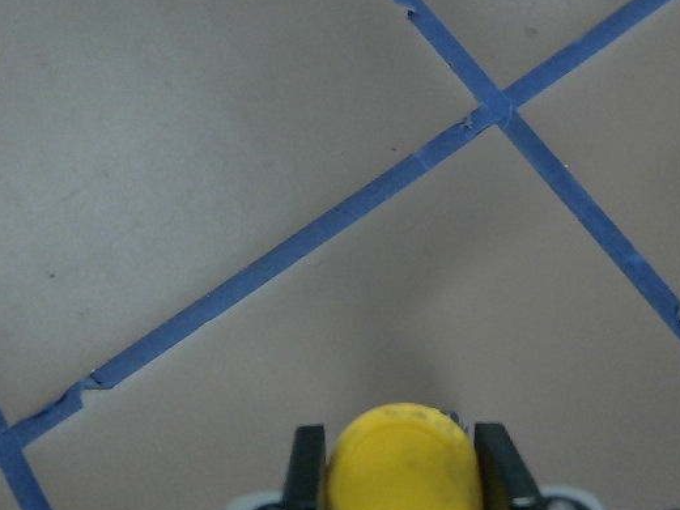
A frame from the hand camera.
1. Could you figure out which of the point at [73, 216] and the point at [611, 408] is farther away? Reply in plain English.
As for the point at [73, 216] and the point at [611, 408], the farther away is the point at [73, 216].
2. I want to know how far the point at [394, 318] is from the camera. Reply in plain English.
The distance from the camera to the point at [394, 318] comes out to 236 millimetres.
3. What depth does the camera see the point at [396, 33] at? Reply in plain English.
The point at [396, 33] is at a depth of 262 millimetres.
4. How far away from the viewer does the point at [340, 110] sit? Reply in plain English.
The z-distance from the camera to the point at [340, 110] is 257 millimetres.
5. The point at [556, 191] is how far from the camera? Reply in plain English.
Along the camera's viewing axis, the point at [556, 191] is 239 millimetres out.
